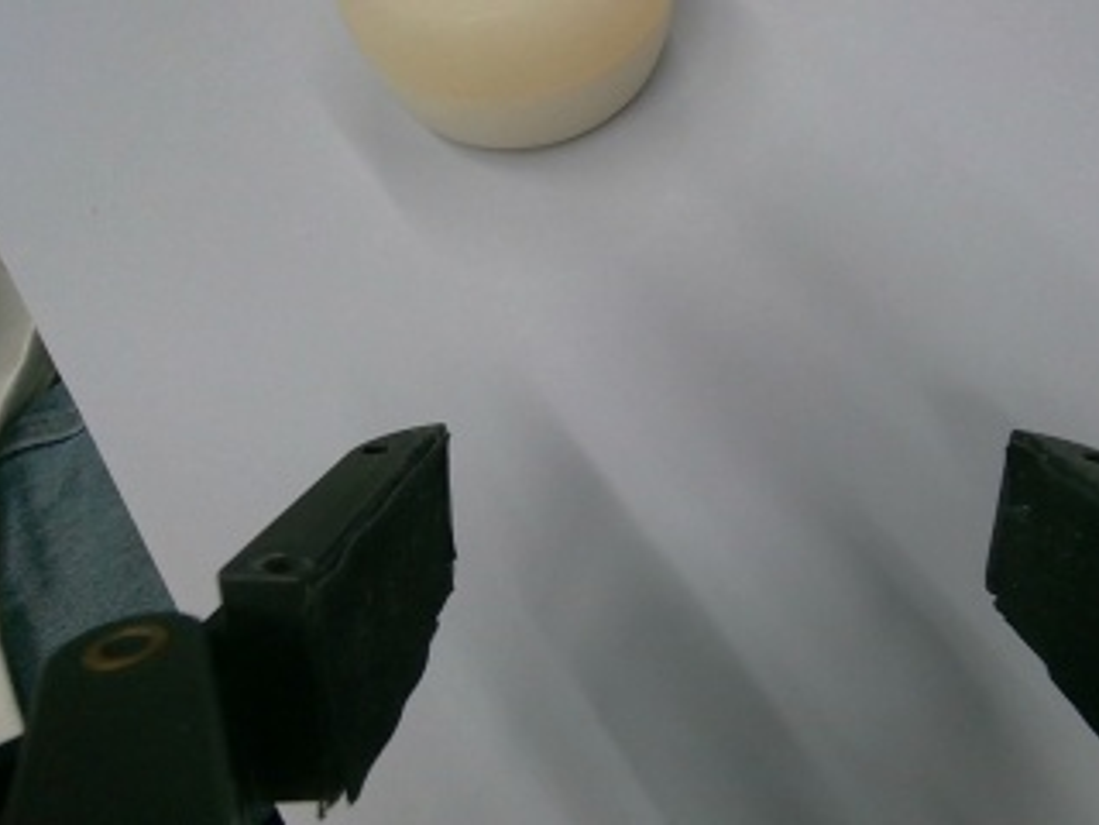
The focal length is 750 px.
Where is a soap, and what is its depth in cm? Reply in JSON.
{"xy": [510, 56], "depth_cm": 13.2}
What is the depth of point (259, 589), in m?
0.061
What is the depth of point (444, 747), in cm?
12.2
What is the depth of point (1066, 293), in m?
0.132
